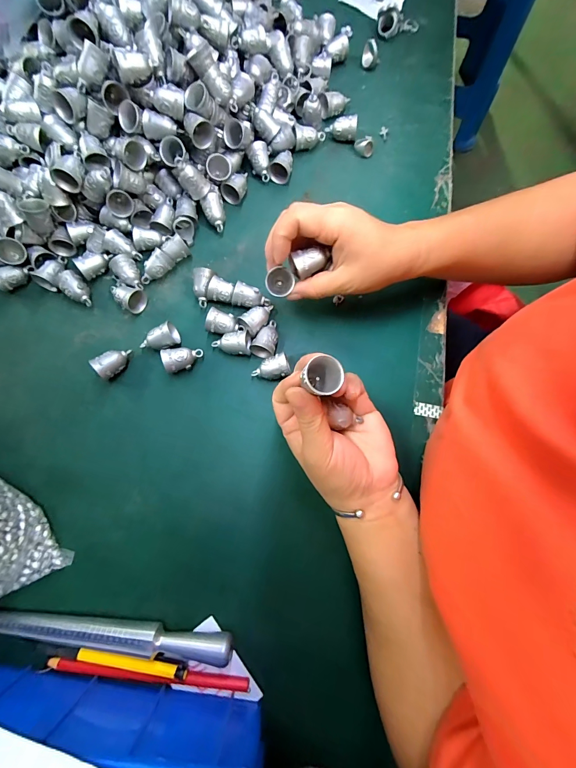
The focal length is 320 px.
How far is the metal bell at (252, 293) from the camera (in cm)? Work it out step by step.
Edges: (232, 295), (271, 304)
Physical size parallel to the image plane ≈ 4.1 cm
Apparent size = √((271 − 232)² + (304 − 295)²) = 40 px
Depth = focal length × physical size ÷ apparent size = 320 × 4.1 ÷ 40 = 32.8 cm
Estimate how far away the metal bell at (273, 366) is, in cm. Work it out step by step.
Edges: (251, 376), (288, 359)
Physical size parallel to the image plane ≈ 3.9 cm
Apparent size = √((288 − 251)² + (376 − 359)²) = 41 px
Depth = focal length × physical size ÷ apparent size = 320 × 3.9 ÷ 41 = 30.4 cm
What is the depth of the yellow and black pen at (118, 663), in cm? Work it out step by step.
Edges: (54, 652), (186, 672)
Physical size parallel to the image plane ≈ 10.7 cm
Apparent size = √((186 − 54)² + (672 − 652)²) = 134 px
Depth = focal length × physical size ÷ apparent size = 320 × 10.7 ÷ 134 = 25.6 cm
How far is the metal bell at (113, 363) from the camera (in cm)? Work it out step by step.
Edges: (94, 372), (132, 352)
Physical size parallel to the image plane ≈ 4.2 cm
Apparent size = √((132 − 94)² + (372 − 352)²) = 43 px
Depth = focal length × physical size ÷ apparent size = 320 × 4.2 ÷ 43 = 31.3 cm
